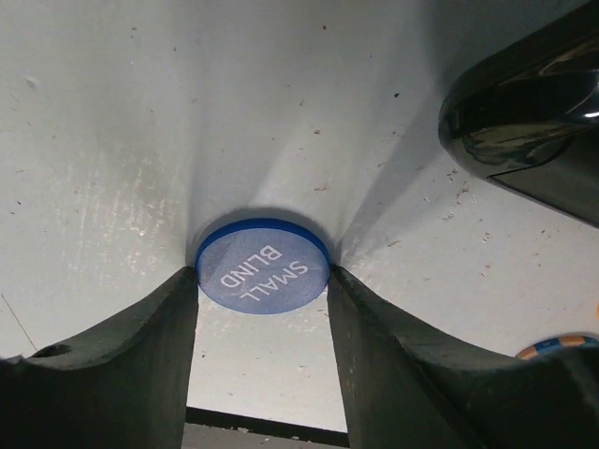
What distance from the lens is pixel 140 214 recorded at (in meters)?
0.13

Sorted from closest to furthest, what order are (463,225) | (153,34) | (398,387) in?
(398,387) < (153,34) < (463,225)

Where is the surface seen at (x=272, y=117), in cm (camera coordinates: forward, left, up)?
(10.6, 0.7, 2.8)

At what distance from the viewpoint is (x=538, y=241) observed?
0.482ft

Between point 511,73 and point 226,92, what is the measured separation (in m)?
0.06

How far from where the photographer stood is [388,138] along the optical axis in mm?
114

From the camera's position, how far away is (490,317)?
0.18 m

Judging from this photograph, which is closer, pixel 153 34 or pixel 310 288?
pixel 153 34

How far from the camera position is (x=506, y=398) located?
1.75 inches

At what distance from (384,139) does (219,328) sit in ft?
0.36

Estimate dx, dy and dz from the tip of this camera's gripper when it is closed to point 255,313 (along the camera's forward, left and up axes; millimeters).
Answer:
(10, 4, -18)

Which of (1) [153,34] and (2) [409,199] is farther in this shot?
(2) [409,199]

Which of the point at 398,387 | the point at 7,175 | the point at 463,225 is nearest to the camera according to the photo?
the point at 398,387

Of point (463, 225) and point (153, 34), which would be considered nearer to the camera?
point (153, 34)

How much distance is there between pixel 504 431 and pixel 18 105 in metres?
0.12

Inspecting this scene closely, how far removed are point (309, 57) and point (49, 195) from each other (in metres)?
0.09

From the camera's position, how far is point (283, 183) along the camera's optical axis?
4.78 inches

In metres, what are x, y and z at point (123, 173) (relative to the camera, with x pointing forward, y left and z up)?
(0.115, 0.052, 0.015)

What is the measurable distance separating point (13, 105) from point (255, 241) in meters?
0.08

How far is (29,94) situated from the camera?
9.6 centimetres

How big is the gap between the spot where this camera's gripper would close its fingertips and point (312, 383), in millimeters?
96

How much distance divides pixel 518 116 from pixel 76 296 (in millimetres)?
157

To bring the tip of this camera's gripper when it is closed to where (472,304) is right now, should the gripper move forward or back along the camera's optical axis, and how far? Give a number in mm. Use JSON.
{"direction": "forward", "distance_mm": 22}

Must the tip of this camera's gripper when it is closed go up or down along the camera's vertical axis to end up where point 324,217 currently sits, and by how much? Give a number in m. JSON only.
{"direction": "up", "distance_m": 0.020}

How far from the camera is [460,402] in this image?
52 millimetres

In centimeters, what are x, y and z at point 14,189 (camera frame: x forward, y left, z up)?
(11.5, 8.7, 1.1)

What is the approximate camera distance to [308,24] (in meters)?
0.09
